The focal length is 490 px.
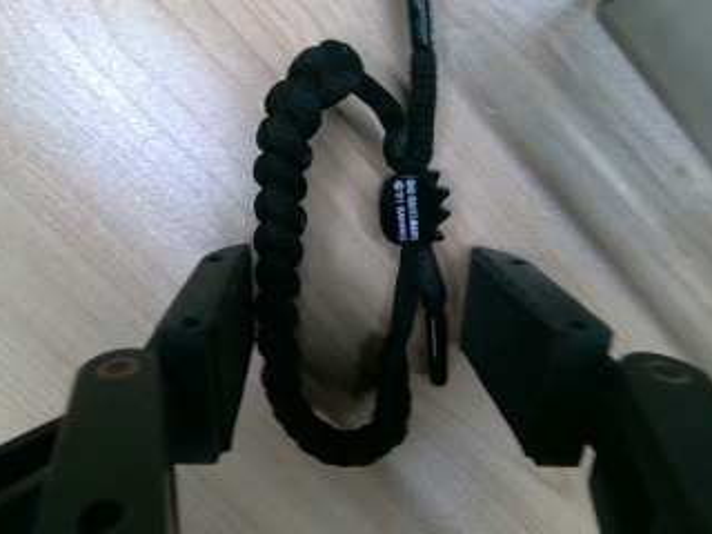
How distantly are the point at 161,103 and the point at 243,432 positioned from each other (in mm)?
79

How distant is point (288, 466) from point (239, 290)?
0.204 ft

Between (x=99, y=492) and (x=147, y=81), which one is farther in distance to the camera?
(x=147, y=81)

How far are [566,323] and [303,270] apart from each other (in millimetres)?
56

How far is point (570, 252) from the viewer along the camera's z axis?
0.106m

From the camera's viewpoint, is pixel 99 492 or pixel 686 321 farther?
pixel 686 321

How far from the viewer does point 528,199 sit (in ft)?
0.337

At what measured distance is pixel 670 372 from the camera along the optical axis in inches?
2.68

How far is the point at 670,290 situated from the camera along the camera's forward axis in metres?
0.108

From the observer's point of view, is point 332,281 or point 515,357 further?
point 332,281

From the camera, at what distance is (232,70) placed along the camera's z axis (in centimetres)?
9.5

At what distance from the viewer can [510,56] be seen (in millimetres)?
95

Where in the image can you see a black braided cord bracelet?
(339,256)

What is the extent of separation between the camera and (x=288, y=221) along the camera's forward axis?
0.262ft

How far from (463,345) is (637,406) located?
0.040 m

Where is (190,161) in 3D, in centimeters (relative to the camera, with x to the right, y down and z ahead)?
(-3.5, -2.2, 10.0)

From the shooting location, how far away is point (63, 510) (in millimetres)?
44

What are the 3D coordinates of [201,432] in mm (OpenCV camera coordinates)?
(-22, 24, 68)
